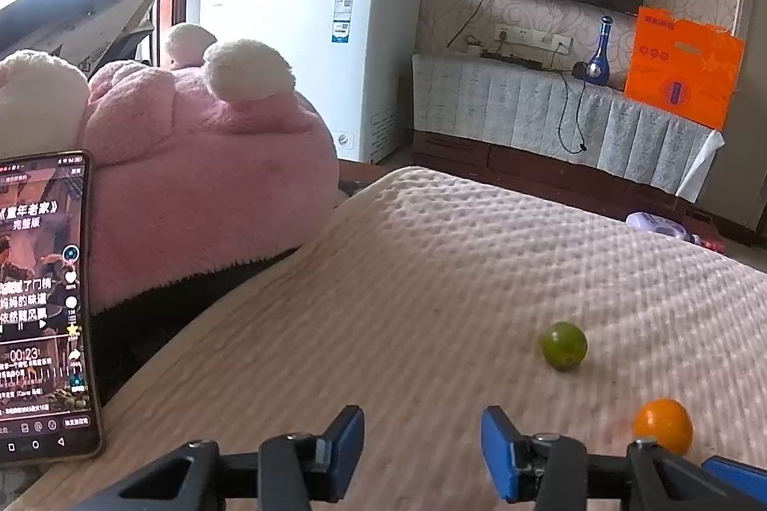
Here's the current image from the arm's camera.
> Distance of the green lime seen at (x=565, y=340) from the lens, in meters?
0.245 m
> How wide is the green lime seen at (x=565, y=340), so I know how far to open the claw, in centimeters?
2.7 cm
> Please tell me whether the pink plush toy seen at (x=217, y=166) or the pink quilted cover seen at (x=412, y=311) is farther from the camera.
the pink quilted cover
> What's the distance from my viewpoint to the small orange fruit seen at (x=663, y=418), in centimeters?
19.6 cm
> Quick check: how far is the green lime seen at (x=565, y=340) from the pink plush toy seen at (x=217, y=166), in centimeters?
22.4 cm
